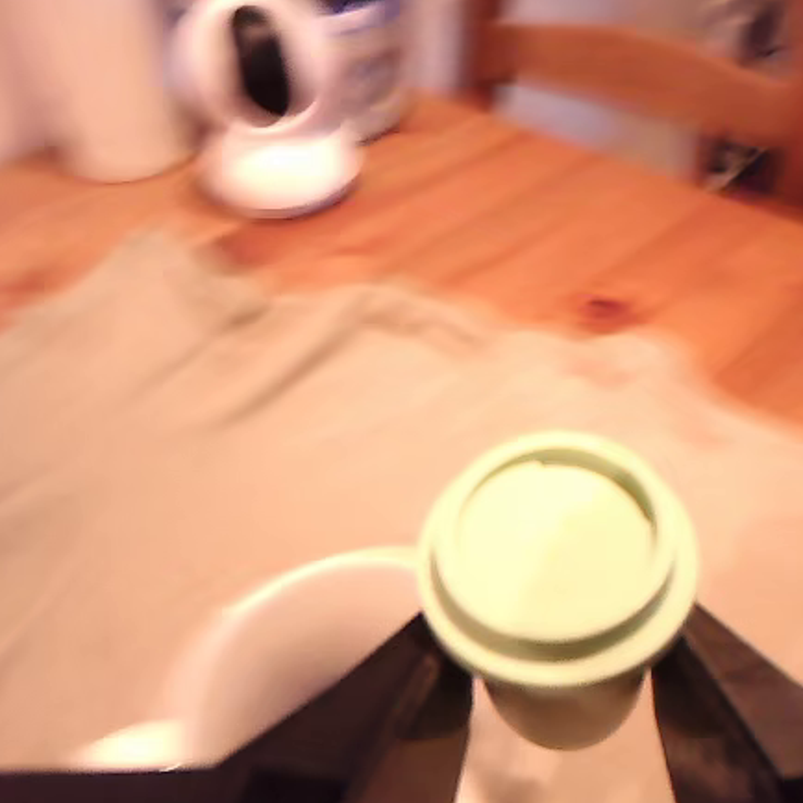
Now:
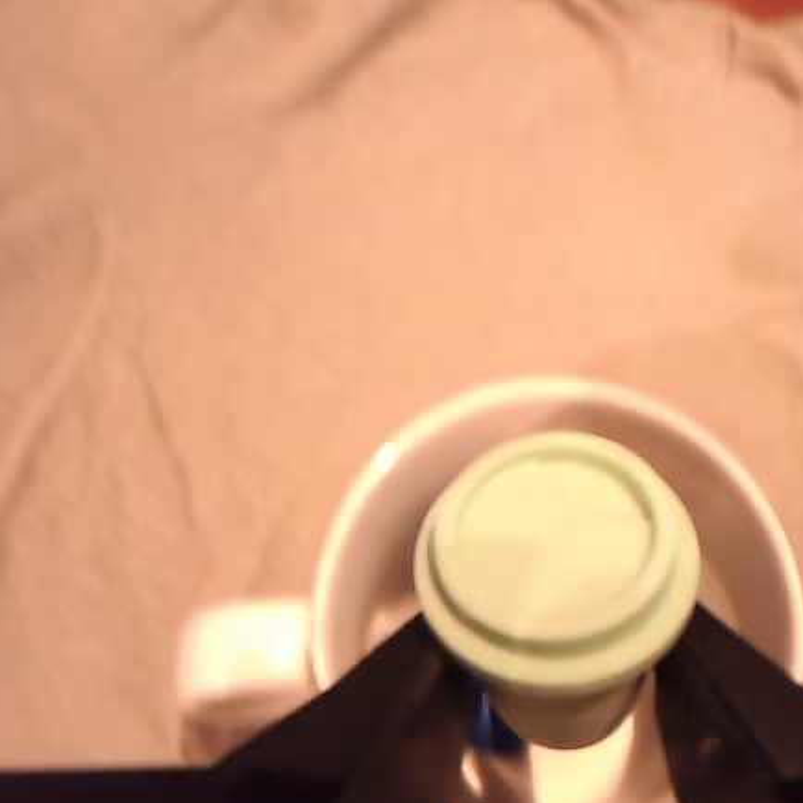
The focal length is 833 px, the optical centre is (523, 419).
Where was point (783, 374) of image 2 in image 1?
hidden
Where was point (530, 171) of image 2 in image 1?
[411, 447]
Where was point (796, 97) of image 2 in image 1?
[616, 382]
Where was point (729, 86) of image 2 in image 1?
[565, 378]
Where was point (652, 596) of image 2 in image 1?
moved
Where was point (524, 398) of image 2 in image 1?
[342, 565]
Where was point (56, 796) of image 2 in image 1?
on the gripper
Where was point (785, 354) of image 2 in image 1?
hidden
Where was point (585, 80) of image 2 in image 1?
[456, 383]
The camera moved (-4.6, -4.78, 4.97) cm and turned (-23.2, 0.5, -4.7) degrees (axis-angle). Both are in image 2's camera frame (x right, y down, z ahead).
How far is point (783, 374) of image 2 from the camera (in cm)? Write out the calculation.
Match in image 1: hidden, so can't triangulate
Depth by eye ≈ 24.4 cm
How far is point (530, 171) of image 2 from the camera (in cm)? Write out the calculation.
Match in image 1: (411, 447)
Lens distortion: small
With the camera's turn undone = (411, 447) rotated by (23.2, -0.5, 4.7) degrees = (407, 84)
Disparity in x = 407 - 530 = -123 px
Pixels from centre = 407 - 523 = -116 px
Depth = (focal length * move right - pixels from centre * move ahead) / disparity = (833 * (-4.6) - (-116) * 4.97) / (-123) = (-3831.8 - (-576.52)) / (-123) = -3255.28 / (-123) = 26.5 cm
